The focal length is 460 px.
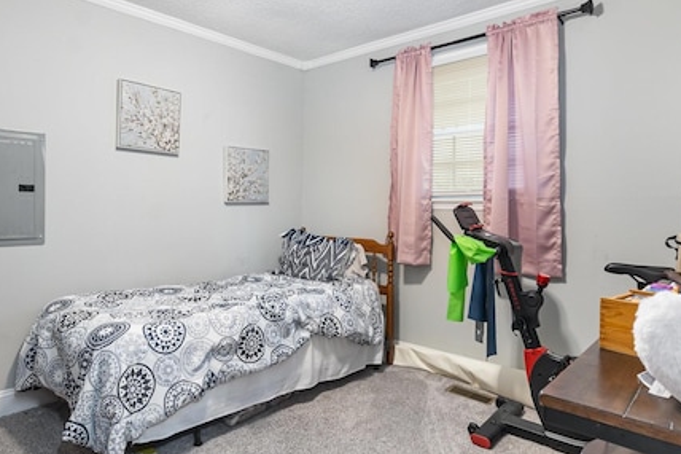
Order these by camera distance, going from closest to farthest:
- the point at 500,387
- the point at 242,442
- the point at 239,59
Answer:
the point at 242,442, the point at 500,387, the point at 239,59

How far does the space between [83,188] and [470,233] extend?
7.64 ft

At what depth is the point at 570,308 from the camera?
282 cm

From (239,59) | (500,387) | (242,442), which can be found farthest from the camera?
(239,59)

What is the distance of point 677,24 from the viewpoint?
245cm

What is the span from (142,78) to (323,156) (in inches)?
62.6

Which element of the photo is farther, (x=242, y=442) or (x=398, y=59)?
(x=398, y=59)

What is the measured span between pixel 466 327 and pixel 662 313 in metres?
2.50

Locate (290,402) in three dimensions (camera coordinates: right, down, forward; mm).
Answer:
(-307, 1047, 2823)

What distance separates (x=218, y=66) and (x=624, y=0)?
2670mm

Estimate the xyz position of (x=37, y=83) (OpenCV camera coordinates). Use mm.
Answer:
(-1761, -833, 2576)

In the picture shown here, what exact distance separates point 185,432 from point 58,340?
80 centimetres

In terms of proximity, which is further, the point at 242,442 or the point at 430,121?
the point at 430,121

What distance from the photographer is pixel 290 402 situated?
2.82 metres

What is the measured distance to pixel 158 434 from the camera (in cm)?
211

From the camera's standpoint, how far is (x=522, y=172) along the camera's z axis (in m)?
2.89

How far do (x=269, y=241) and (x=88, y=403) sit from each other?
2.14 m

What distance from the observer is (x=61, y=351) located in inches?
89.1

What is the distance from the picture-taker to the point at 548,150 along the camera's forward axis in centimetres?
277

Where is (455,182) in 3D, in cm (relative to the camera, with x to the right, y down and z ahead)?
(80, -32, 329)

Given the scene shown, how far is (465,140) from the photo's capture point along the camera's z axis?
10.6 ft

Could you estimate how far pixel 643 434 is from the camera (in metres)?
0.76
